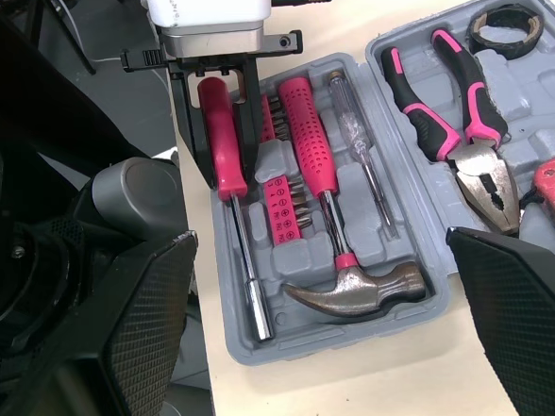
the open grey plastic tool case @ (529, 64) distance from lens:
23.1cm
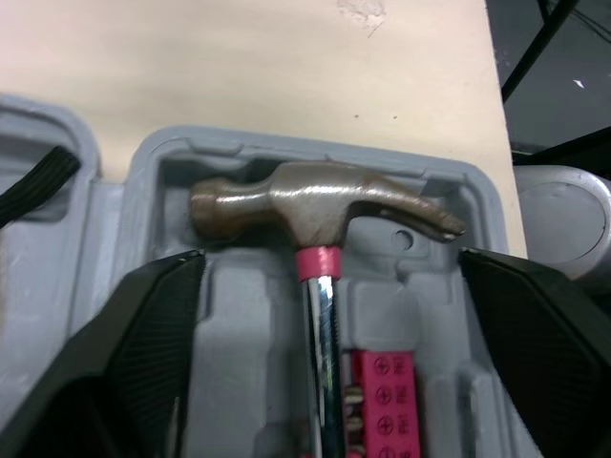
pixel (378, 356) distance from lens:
10.8cm
